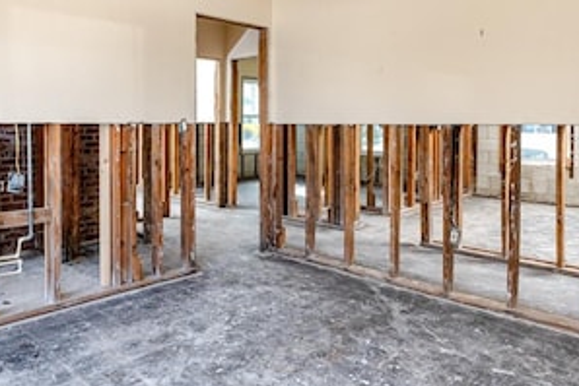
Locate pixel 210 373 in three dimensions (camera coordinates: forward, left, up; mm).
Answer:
(2865, 448, -959)

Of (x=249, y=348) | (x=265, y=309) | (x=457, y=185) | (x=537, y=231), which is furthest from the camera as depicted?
(x=537, y=231)

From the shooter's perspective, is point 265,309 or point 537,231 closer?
point 265,309

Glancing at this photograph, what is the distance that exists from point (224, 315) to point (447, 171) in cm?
208

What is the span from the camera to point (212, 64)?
9246mm

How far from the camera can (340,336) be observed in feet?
11.3

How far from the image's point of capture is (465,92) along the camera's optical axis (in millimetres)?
4151

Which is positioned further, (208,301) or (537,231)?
(537,231)

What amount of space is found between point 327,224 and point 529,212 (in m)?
3.06

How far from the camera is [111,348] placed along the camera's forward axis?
311 cm

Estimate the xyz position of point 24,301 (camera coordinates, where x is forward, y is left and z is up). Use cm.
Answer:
(372, 199, -80)

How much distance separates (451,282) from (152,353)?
94.2 inches

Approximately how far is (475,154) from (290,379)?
7.03 m

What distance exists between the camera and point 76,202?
4922mm

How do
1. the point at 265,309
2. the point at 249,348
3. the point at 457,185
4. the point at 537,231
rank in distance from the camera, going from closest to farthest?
the point at 249,348, the point at 265,309, the point at 457,185, the point at 537,231

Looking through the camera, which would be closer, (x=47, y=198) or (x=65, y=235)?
(x=47, y=198)

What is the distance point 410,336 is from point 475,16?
2.40 m

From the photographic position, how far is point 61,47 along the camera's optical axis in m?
3.51

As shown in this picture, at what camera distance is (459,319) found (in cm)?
386

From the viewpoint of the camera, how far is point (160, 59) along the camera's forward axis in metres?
4.22

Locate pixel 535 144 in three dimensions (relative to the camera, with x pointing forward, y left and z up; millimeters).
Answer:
(9215, -4059, 884)

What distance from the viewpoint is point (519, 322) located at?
3.84m

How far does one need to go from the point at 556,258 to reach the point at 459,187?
1.13 meters
